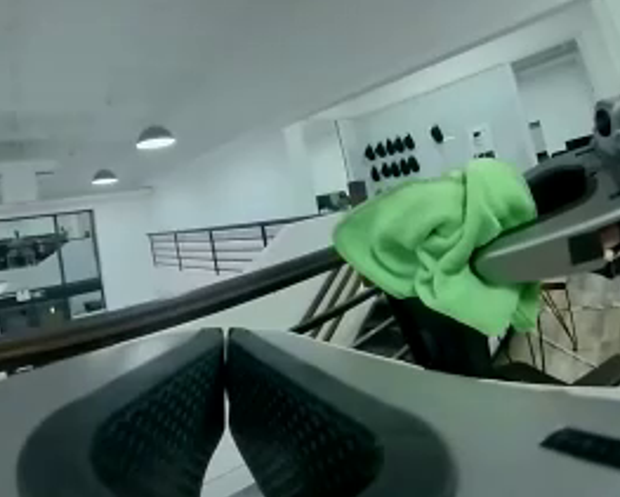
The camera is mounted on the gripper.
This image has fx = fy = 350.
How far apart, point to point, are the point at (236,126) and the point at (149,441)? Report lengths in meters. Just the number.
4.48
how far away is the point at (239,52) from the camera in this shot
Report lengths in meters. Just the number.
3.78
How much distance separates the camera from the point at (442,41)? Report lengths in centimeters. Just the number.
272
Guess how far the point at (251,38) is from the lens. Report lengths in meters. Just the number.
3.63
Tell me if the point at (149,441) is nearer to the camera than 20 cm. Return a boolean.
True
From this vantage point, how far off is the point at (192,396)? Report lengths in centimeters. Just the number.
10
